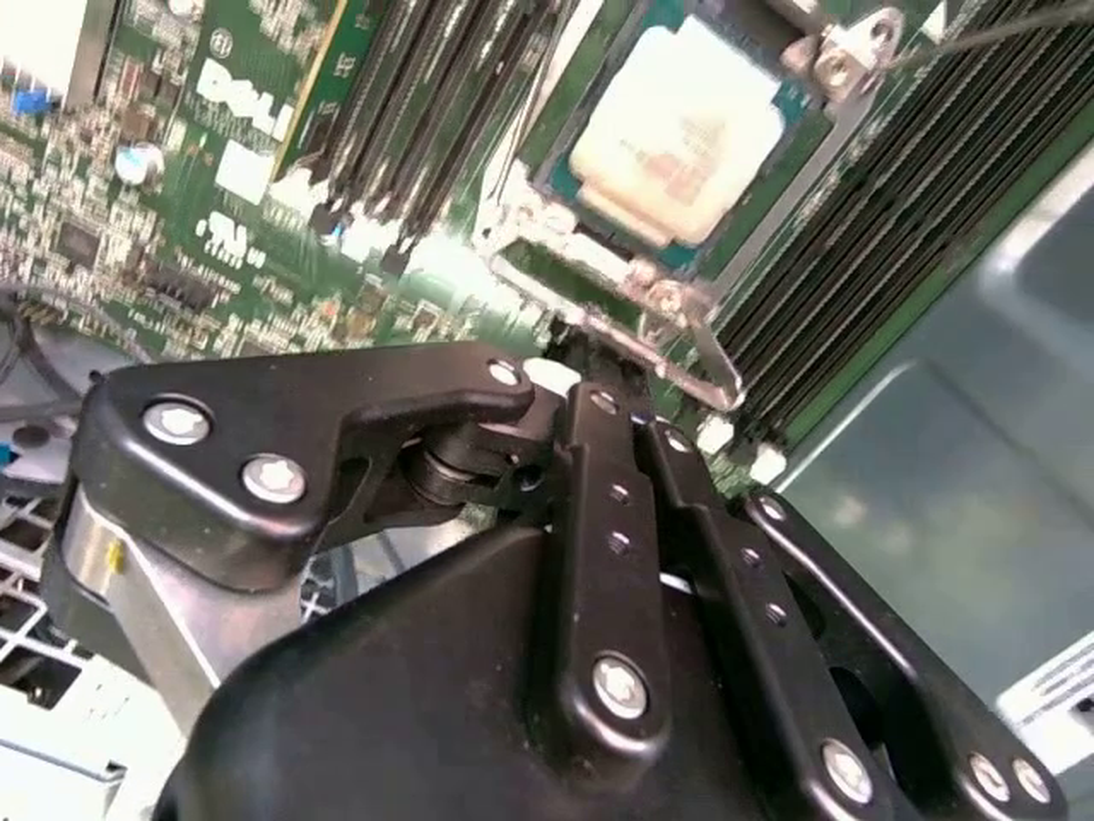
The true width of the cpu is 1.7 inches.
